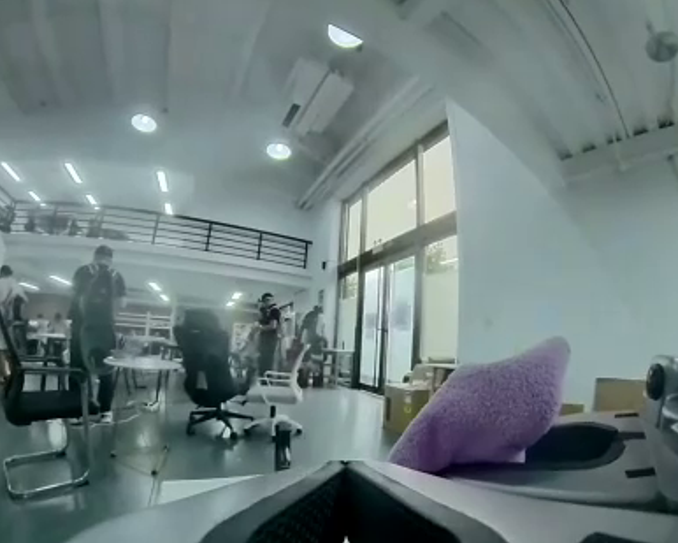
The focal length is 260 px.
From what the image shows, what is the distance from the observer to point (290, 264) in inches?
231.71

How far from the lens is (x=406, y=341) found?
3797 millimetres

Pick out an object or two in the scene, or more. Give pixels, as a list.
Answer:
- purple cloth [483, 406]

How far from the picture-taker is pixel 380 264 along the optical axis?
183.54 inches

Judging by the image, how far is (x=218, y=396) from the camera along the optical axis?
1.92 meters

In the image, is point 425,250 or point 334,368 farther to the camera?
point 334,368

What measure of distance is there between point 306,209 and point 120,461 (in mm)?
5857

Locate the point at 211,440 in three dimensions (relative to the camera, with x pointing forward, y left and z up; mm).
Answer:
(1740, 1054, -1324)

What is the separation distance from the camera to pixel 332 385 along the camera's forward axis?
465.8 centimetres

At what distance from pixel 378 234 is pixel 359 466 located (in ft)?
16.08

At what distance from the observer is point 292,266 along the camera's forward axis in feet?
19.34

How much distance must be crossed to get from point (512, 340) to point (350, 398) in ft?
8.22

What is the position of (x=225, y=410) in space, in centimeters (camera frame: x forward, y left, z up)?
(206.6, 104.2, -121.8)

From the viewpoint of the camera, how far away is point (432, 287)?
3601 mm

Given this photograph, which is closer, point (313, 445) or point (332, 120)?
point (313, 445)

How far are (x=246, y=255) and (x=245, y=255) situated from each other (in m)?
0.04

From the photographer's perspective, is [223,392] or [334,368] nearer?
[223,392]

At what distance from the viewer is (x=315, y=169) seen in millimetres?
5678
